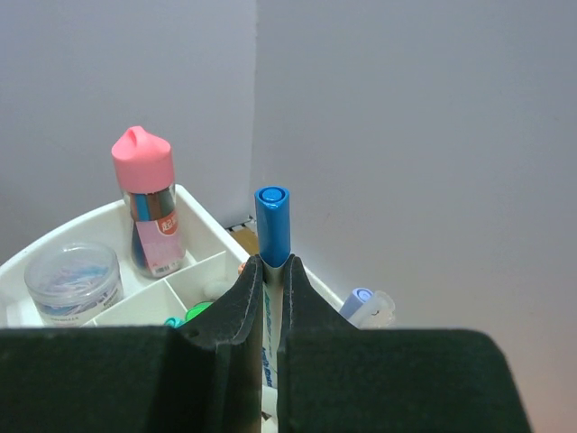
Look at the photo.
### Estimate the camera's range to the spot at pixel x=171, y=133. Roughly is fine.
Estimated at 22 inches.

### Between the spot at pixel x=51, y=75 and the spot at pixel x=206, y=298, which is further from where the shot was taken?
That's the spot at pixel x=51, y=75.

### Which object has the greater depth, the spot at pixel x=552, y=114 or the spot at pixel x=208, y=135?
The spot at pixel x=208, y=135 is the more distant one.

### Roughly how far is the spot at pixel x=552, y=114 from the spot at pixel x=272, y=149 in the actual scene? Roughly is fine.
About 17 inches apart.

